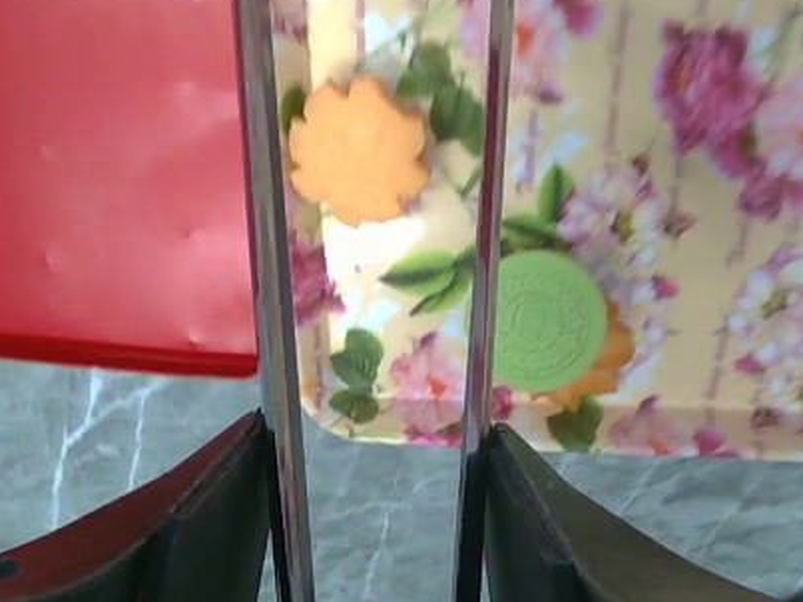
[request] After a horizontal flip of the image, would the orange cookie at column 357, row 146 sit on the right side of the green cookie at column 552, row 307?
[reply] yes
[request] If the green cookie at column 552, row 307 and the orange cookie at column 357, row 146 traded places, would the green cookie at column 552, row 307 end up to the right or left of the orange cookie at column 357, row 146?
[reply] left
